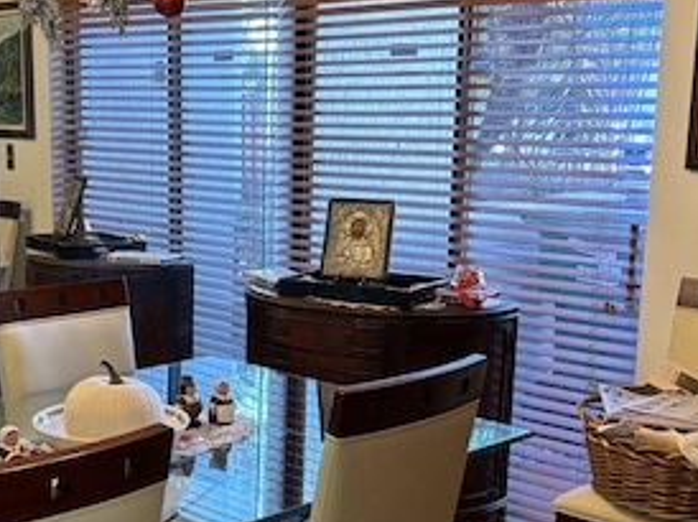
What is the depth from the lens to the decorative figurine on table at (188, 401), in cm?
279.8
